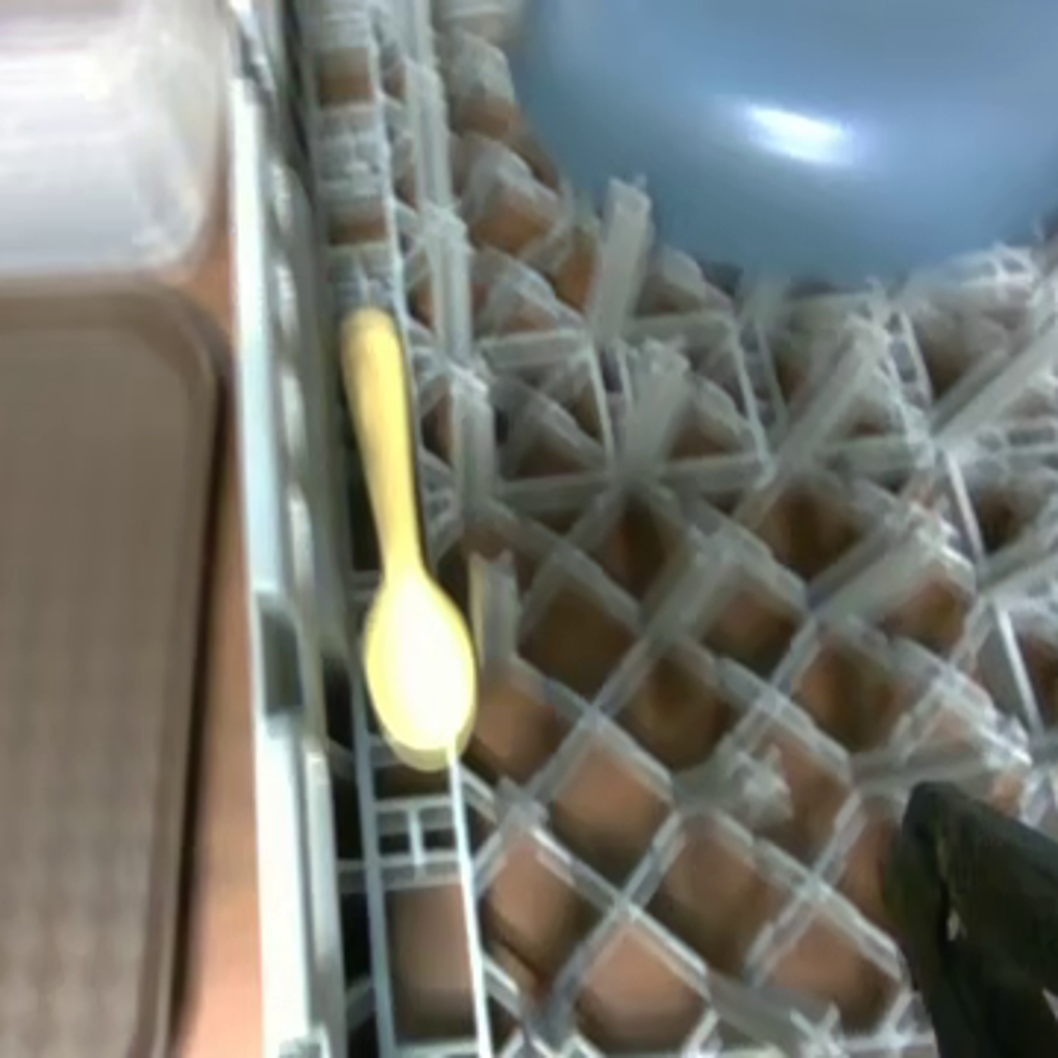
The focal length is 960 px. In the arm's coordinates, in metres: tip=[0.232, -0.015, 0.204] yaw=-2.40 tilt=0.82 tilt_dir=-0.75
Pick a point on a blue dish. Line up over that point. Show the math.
Blue dish: at (856, 136)
Going straight down, the gripper lands at: (466, 902)
Gap right in the image ≈ 0.115 m
Gap up in the image ≈ 0.196 m
Image right, in the arm's axes = (cos(yaw), sin(yaw)) = (cos(-2.40), sin(-2.40)) = (-0.737, -0.675)
Image up, in the arm's axes = (-sin(yaw), cos(yaw)) = (0.675, -0.737)
Move = gap right × image right + gap up × image up = 0.115 × (-0.737, -0.675) + 0.196 × (0.675, -0.737) = (0.048, -0.222) m
Target = tip + move = (0.232, -0.015) + (0.048, -0.222) = (0.280, -0.237) m
Length of the move = √(0.048² + (-0.222)²) = 0.227 m
Lined up before moving (within 0.02 m)? 0.227 ≥ 0.02, so no
